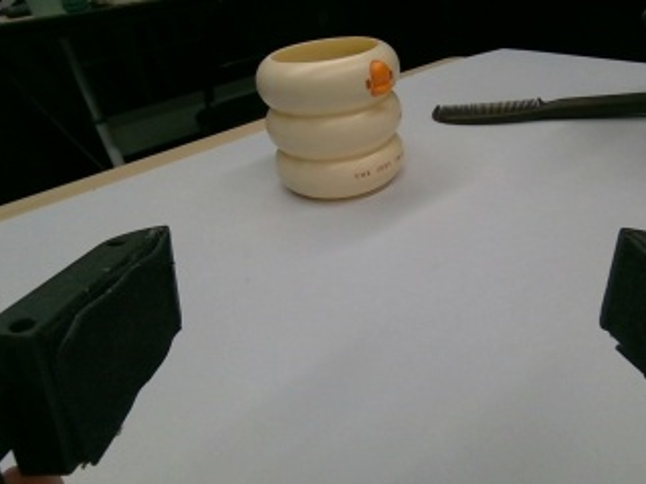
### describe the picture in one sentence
A white tabletop with a cream ringed cup and a dark comb near the back, seen between two black gripper fingers.

### Work out how far the surface at (289, 103) is from the camera's viewpoint. Report lengths in m.
About 0.296 m.

### What's the 3D distance the cup at (334, 115) to the surface at (612, 170)? Report lengths in m.
About 0.215 m.

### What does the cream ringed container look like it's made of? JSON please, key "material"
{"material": "plastic or glazed ceramic"}

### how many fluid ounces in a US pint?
16 fluid ounces

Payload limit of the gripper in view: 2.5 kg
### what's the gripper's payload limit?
2.5 kg

### Does the cup at (334, 115) lie beyond 0.7 m of the camera?
No.

### Please give distance of the surface at (73, 226) from the surface at (25, 245). Report lengths in m.
About 0.034 m.

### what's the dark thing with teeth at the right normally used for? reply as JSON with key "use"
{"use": "combing hair"}

